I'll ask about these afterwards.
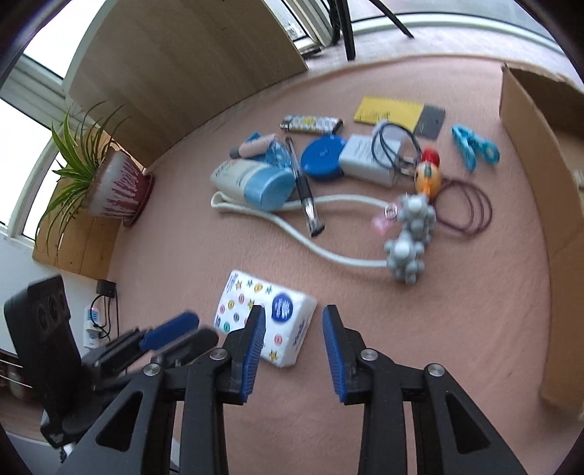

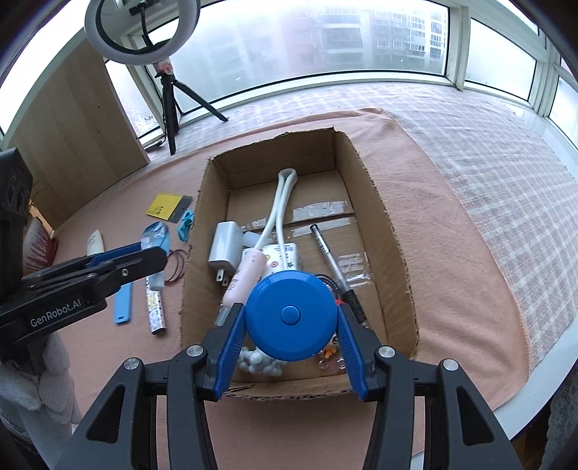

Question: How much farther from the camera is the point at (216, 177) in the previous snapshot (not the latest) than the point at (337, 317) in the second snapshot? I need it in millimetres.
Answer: 143

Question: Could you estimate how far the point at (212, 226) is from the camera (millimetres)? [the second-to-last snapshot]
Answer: 257

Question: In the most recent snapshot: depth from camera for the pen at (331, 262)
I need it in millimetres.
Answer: 210

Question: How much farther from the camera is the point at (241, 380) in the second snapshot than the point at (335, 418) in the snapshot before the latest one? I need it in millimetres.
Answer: 48

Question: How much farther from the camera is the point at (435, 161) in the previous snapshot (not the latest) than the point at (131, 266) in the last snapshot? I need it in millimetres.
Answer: 28

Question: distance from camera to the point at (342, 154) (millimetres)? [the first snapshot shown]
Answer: 168

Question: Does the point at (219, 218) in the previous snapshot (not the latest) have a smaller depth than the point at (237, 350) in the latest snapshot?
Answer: no

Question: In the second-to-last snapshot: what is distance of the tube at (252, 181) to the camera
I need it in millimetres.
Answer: 199

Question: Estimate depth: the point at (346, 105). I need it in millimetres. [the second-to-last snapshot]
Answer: 213

